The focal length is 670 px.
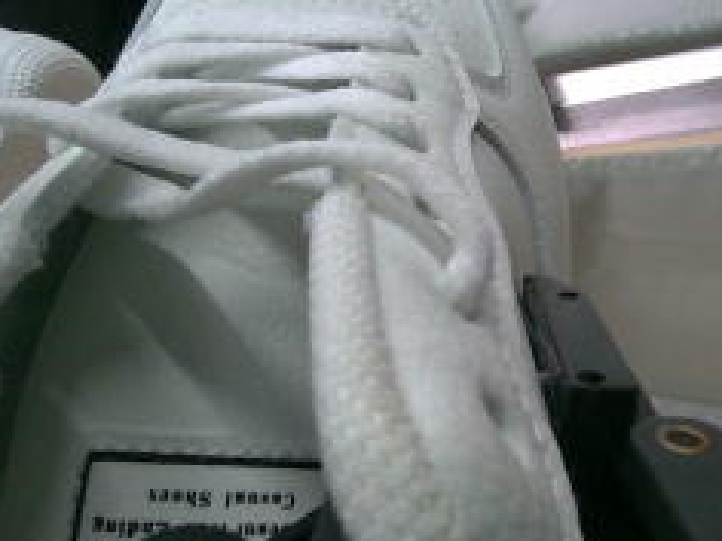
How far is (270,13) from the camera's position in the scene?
128 millimetres

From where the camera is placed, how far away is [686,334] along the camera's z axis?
34.3 cm

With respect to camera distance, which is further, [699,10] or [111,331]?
[699,10]

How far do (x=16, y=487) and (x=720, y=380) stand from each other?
0.309 metres

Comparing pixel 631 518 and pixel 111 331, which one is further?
pixel 111 331

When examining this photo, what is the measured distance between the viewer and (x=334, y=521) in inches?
2.50

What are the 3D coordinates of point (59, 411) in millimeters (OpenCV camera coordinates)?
(-43, 20, 100)

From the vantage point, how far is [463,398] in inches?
2.48

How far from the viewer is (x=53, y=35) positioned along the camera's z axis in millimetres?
1255

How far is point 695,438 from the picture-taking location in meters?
0.069

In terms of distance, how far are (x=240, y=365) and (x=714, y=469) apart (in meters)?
0.063

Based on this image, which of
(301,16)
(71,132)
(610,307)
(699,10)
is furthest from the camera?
(610,307)

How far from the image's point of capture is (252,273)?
0.098 m

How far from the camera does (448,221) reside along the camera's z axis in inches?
3.38

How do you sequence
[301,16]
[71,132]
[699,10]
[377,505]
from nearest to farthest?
[377,505] < [71,132] < [301,16] < [699,10]

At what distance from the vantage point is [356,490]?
5.7cm

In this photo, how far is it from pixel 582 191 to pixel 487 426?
0.484 meters

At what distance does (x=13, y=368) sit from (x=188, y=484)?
0.033m

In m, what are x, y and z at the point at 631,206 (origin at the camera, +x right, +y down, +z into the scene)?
(0.197, -0.047, 0.463)

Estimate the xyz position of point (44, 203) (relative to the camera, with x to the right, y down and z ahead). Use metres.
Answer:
(-0.042, -0.009, 0.095)

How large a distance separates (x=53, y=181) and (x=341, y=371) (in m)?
0.056

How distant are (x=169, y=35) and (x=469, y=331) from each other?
8.5 centimetres
